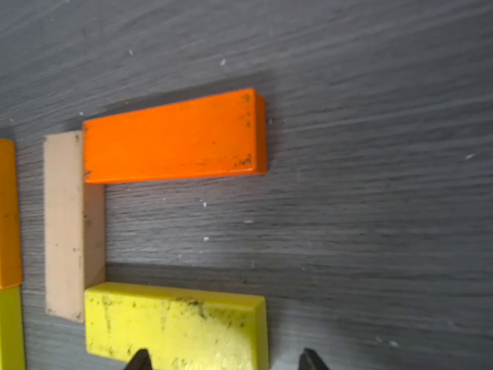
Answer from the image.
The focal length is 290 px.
the yellow block located at (200,332) z-depth ... 5 in
depth order the pale tan block located at (73,200) vs the red-orange block located at (198,138) - farther ... the pale tan block
